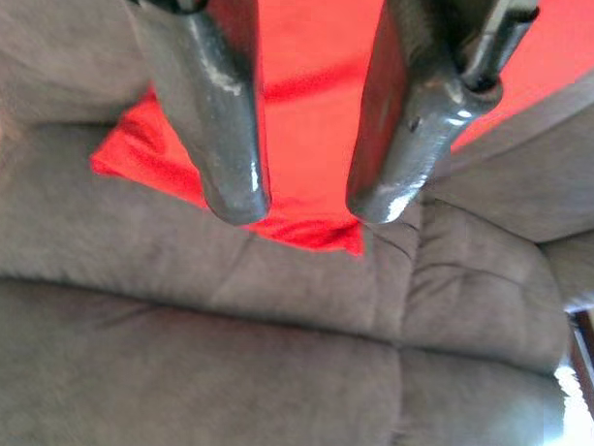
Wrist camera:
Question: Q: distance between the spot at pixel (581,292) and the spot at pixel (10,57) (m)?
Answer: approximately 1.298 meters

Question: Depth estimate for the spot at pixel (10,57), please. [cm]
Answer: approximately 39.8 centimeters

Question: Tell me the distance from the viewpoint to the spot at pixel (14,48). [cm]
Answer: approximately 38.6 centimeters

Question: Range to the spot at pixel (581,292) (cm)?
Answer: approximately 103.6 centimeters

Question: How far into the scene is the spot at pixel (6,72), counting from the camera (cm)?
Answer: approximately 41.7 centimeters

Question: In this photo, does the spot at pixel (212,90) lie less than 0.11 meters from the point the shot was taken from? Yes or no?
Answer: yes

